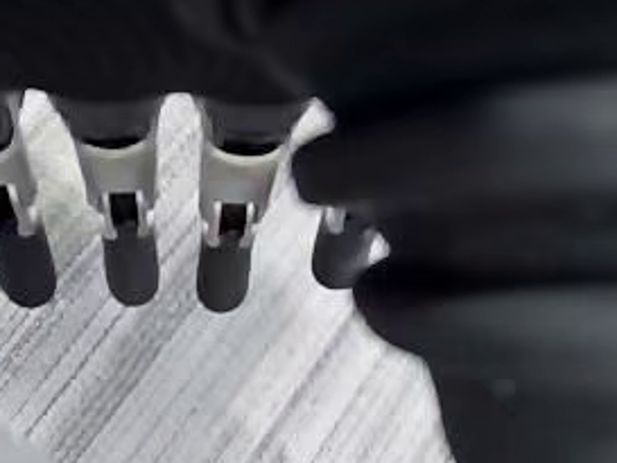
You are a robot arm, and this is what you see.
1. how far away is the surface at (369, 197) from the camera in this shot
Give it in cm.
7.0
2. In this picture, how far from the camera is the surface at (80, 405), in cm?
49.4
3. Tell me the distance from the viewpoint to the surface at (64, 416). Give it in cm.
48.8
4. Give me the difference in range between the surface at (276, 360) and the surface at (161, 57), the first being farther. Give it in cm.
46.2
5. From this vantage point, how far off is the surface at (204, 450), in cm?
50.1
